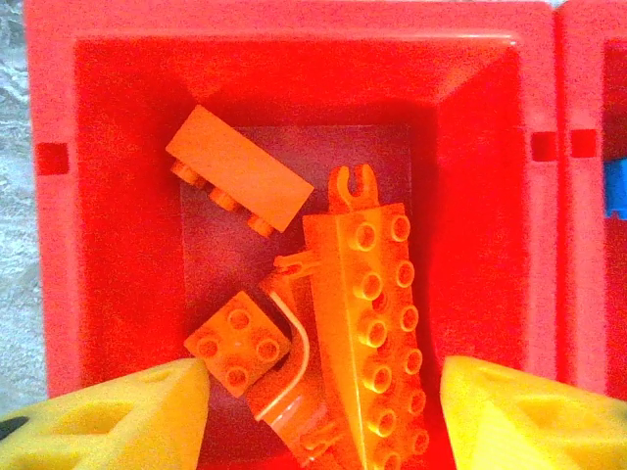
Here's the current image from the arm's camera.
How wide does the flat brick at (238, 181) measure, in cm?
2.3 cm
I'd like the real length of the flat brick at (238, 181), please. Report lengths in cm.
around 4.5 cm
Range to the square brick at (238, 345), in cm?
Somewhere near 15.0 cm.
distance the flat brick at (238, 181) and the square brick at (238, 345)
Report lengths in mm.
The distance is about 66 mm.
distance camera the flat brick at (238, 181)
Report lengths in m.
The camera is 0.122 m from the flat brick at (238, 181).
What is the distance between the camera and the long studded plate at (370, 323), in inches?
Approximately 4.8 in.
